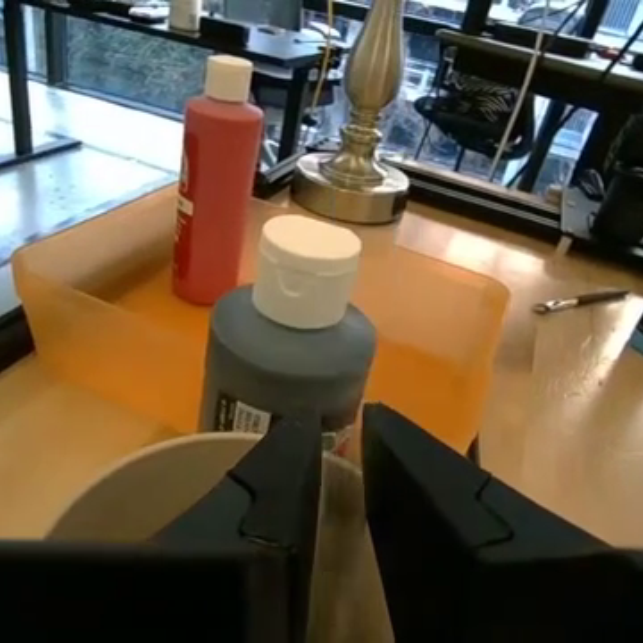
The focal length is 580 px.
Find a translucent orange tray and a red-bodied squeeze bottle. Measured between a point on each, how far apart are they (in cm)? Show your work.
Translucent orange tray: at (118, 333), depth ≈ 28.9 cm
Red-bodied squeeze bottle: at (220, 116), depth ≈ 34.7 cm
Gap in the image plane ≈ 13.7 cm
Depth gap = 34.7 - 28.9 = 5.8 cm
Distance = sqrt(gap in the image plane^2 + depth gap^2) = sqrt(13.7^2 + 5.8^2) = 14.9 cm
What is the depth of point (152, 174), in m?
2.968
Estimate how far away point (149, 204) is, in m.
0.412
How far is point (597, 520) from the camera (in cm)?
30.9
